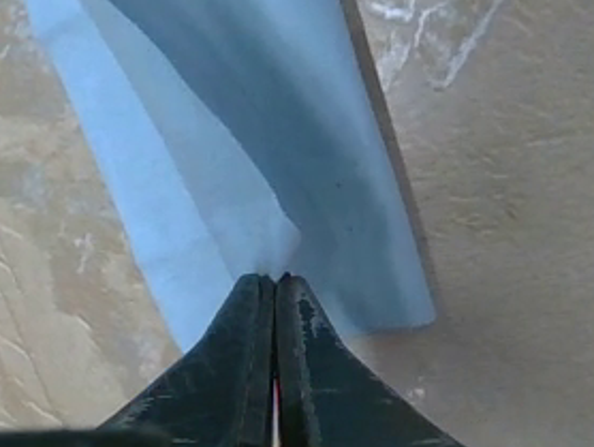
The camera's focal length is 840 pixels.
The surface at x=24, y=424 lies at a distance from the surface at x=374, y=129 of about 0.118 m.
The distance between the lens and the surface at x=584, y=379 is 0.167 m.
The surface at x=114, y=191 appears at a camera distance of 0.184 m.
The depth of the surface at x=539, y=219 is 0.161 m.
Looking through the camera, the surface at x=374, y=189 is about 0.166 m away.
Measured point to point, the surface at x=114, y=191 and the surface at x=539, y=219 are 0.090 m apart.
